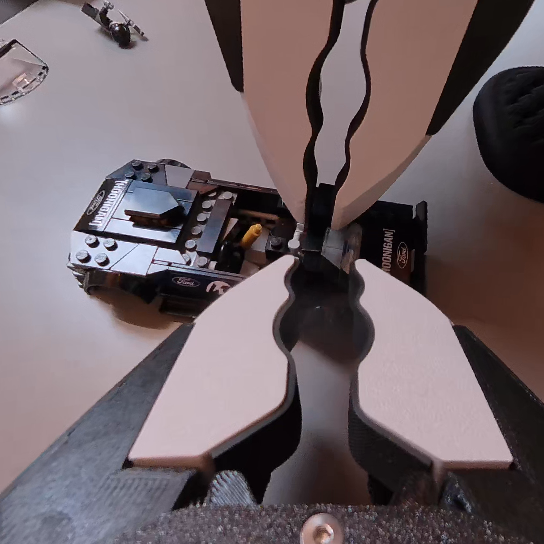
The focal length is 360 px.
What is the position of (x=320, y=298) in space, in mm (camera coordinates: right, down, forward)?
(22, 12, 153)

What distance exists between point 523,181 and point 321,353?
165 mm

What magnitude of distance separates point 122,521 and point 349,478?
107 mm

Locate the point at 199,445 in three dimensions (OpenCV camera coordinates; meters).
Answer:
(-0.012, 0.031, 0.066)

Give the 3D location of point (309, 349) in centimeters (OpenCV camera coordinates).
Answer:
(1.9, 3.7, 16.8)

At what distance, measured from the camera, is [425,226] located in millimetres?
164

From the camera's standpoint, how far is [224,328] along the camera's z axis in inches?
3.71

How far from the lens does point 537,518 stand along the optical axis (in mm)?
47

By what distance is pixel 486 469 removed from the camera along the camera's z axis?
55 mm

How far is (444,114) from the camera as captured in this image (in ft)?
0.36

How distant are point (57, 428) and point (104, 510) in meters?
0.12

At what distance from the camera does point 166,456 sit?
65mm

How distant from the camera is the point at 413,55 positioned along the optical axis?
103mm

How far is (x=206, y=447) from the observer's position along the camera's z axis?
65 mm

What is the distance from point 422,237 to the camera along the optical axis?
0.536ft
